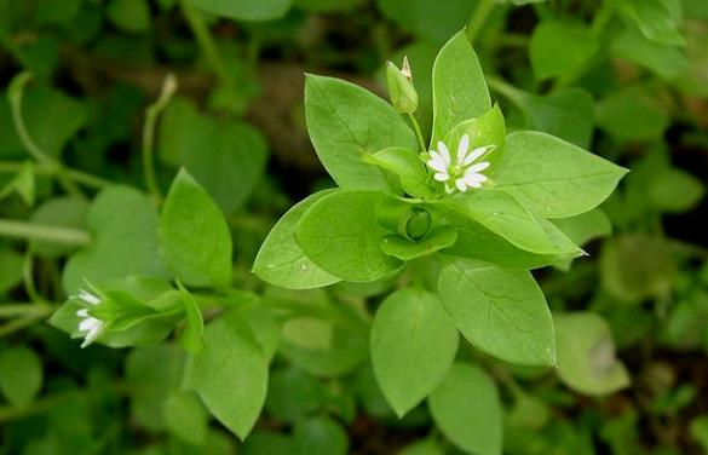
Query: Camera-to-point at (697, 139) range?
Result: 30.5 cm
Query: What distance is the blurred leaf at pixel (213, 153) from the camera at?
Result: 26.9 cm
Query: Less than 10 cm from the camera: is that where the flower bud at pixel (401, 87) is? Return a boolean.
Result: false
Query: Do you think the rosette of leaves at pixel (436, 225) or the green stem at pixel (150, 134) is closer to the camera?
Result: the rosette of leaves
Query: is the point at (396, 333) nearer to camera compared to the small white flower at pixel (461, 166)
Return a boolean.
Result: false
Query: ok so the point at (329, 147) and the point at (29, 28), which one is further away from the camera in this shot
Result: the point at (29, 28)
